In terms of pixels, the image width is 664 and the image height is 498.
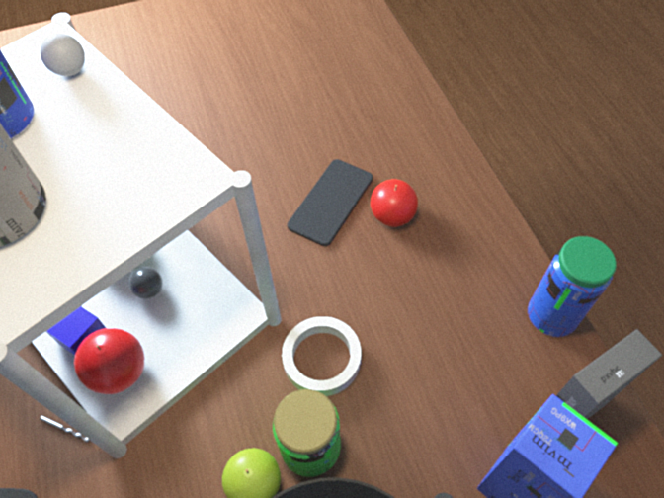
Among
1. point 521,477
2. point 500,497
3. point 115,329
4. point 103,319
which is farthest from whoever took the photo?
point 103,319

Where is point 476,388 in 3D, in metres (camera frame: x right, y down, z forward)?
(0.187, 0.180, 0.791)

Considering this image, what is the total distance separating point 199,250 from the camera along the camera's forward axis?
0.889 meters

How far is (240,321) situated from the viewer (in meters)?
0.829

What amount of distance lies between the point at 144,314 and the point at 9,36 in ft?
2.187

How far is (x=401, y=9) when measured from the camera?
2606mm

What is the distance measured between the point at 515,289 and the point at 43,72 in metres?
0.642

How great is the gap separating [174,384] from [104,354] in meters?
0.098

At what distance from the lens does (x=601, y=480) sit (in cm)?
72.7

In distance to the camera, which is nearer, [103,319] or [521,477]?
[521,477]

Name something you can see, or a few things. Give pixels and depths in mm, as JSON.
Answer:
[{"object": "jar", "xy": [307, 432], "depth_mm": 652}, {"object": "ball", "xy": [62, 54], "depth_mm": 628}, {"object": "phone", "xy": [330, 203], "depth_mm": 939}]

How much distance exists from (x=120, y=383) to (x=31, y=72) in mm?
357

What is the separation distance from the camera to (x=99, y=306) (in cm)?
84.6

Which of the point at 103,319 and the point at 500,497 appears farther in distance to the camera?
the point at 103,319

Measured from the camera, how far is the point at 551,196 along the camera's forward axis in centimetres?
208.3

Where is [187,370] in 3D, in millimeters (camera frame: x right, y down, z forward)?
(-183, 153, 796)

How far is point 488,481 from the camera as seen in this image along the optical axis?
2.222 feet

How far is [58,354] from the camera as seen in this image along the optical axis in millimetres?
812
